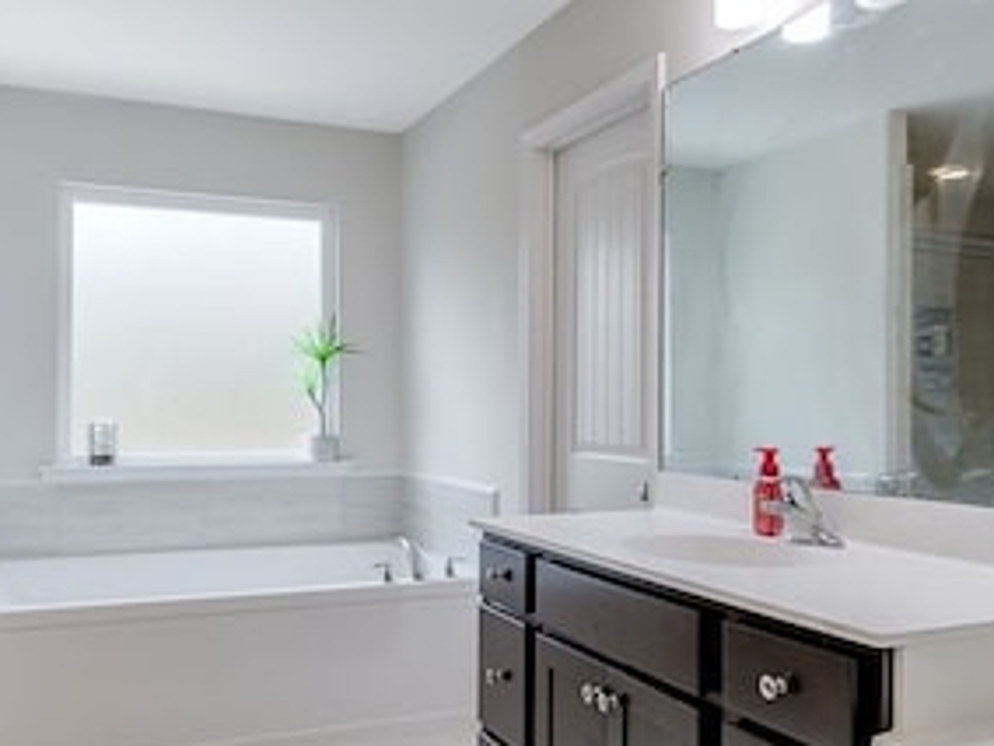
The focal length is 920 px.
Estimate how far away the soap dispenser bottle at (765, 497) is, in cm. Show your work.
Edges: (767, 445), (767, 538)
Actual size: about 20.1 cm
Size in pixels = 538 - 445 = 93 px
Depth = focal length * actual size / size in pixels = 920 * 20.1 / 93 = 198.8 cm
